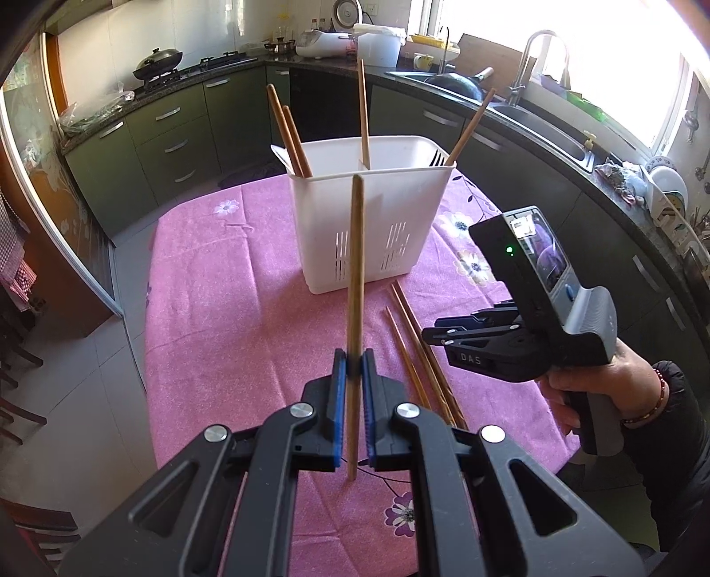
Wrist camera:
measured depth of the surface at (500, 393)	25.5 centimeters
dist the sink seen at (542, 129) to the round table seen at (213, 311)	123.6 centimeters
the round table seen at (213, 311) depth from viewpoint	29.2 centimeters
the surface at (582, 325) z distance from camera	11.6 centimeters
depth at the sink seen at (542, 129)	75.2 centimeters
